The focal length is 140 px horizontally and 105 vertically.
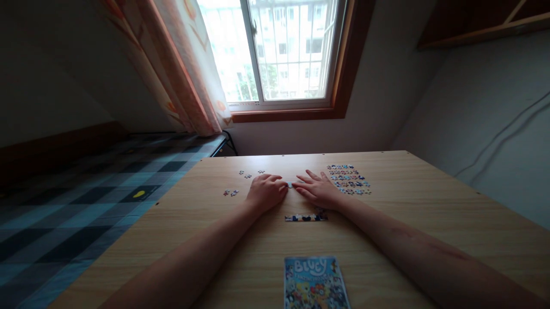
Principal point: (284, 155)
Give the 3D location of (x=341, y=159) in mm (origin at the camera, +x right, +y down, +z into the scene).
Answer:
(232, 21, 561)

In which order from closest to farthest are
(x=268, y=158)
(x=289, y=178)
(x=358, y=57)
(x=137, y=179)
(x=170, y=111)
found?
(x=289, y=178) → (x=268, y=158) → (x=137, y=179) → (x=358, y=57) → (x=170, y=111)

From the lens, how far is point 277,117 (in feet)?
3.716

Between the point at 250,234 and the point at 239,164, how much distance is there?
0.334 m

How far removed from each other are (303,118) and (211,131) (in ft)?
2.385

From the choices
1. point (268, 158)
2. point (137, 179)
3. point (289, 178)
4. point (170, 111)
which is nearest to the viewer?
point (289, 178)

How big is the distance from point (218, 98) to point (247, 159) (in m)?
0.808

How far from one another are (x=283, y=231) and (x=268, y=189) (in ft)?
0.407

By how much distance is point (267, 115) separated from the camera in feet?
3.692

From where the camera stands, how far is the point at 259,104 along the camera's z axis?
1.143m

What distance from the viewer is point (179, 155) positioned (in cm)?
87.7

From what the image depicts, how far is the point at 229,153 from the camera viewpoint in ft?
4.015

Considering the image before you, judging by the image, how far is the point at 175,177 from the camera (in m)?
0.665

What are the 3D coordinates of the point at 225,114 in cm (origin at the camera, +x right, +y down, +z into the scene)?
(-46.7, -42.5, 109.1)

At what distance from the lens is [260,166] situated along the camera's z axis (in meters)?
0.534

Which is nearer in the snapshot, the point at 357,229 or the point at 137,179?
the point at 357,229

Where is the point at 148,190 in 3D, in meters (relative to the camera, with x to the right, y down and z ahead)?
(-0.588, 0.204, 0.593)

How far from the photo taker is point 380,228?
10.11 inches

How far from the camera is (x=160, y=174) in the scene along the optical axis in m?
0.680

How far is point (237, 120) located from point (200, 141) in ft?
1.186

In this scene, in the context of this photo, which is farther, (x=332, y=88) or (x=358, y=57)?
(x=332, y=88)

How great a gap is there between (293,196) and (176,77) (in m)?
1.048

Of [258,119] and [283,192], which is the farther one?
[258,119]
